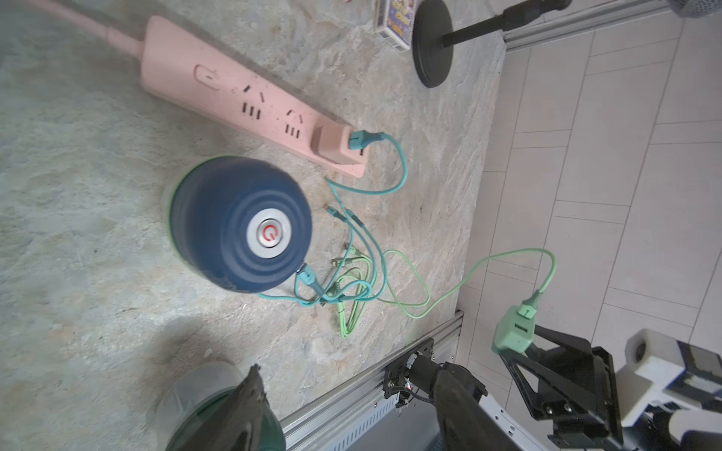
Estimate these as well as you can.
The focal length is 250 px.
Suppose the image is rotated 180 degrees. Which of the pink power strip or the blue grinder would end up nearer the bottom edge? The pink power strip.
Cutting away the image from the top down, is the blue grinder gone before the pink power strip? No.
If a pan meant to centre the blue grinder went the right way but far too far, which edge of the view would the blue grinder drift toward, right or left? Right.
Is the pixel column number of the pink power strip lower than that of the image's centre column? Yes.
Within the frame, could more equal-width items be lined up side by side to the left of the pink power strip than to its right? No.
